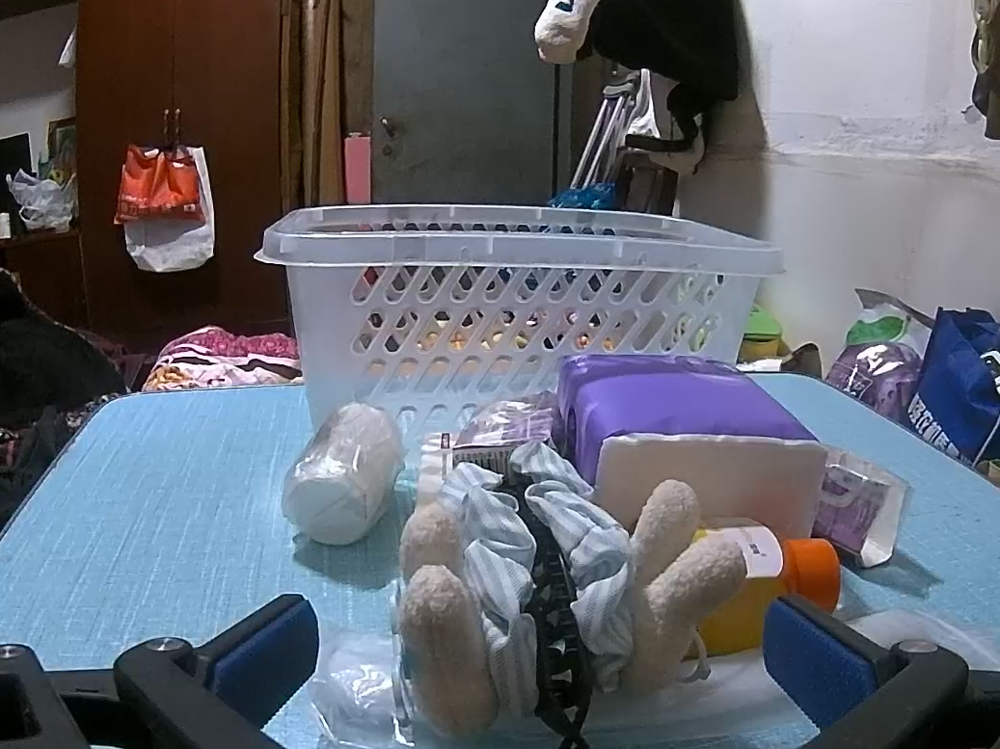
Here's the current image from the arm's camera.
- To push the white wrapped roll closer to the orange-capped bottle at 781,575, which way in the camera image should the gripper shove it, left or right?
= right
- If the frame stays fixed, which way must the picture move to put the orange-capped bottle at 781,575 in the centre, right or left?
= left
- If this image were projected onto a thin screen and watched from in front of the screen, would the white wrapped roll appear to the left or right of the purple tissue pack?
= left
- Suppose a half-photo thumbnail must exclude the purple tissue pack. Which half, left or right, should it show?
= left
